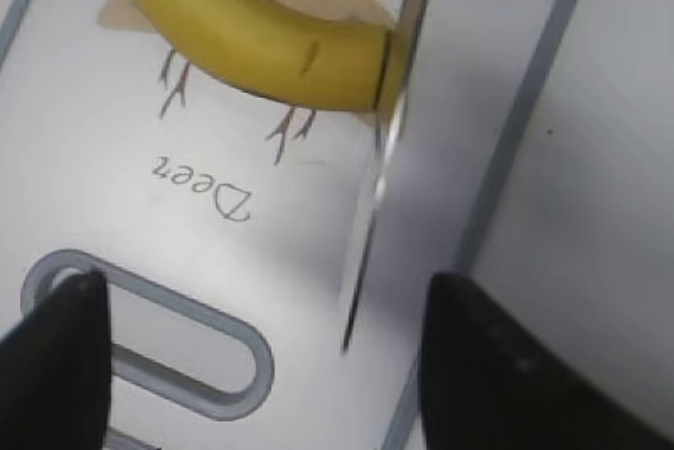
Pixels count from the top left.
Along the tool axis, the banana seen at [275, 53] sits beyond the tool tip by 20.6 centimetres.
